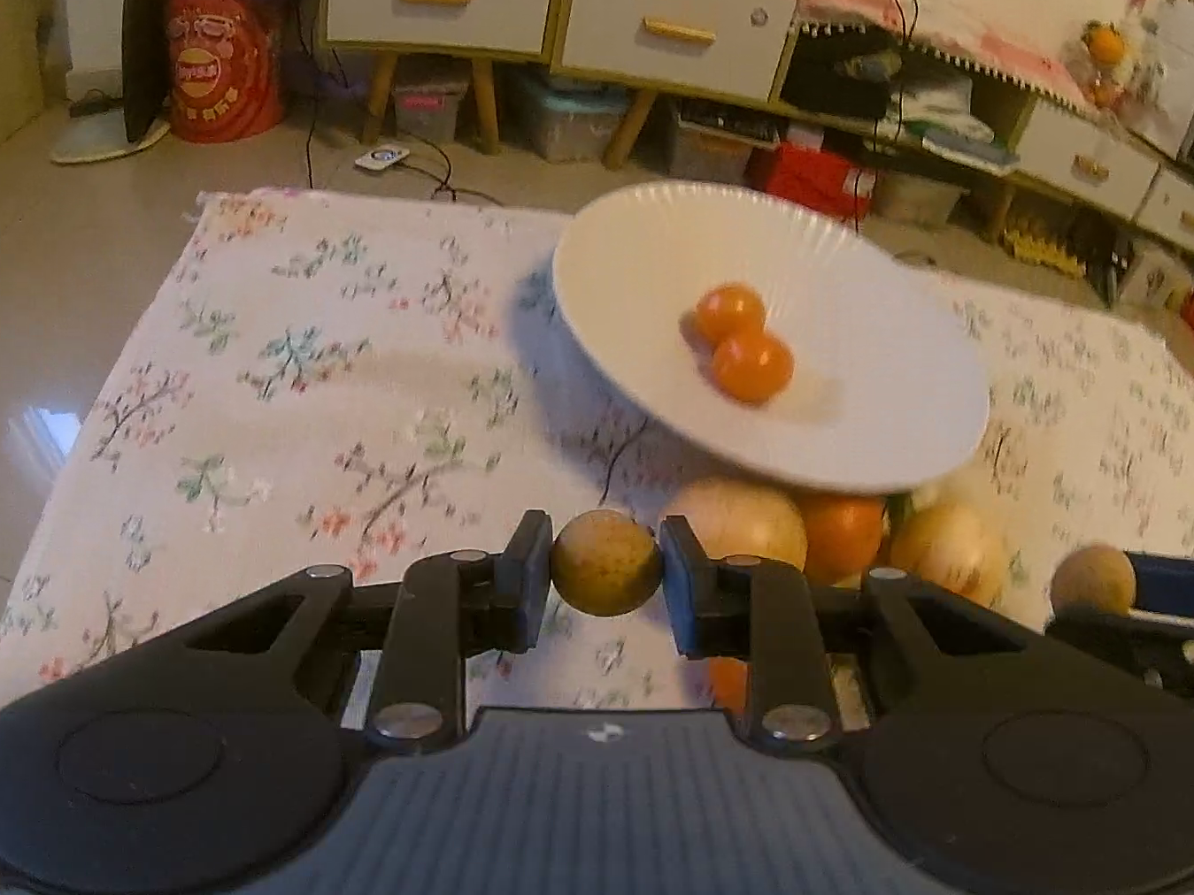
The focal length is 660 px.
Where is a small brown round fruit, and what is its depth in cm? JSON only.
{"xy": [606, 561], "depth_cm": 14.0}
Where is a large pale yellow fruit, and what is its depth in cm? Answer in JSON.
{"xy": [735, 516], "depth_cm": 19.5}
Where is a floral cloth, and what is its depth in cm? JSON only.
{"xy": [356, 381], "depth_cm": 25.2}
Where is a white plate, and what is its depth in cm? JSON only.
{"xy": [882, 405], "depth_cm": 28.6}
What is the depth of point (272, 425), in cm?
22.8
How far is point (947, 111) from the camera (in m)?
1.066
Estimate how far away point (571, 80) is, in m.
1.069
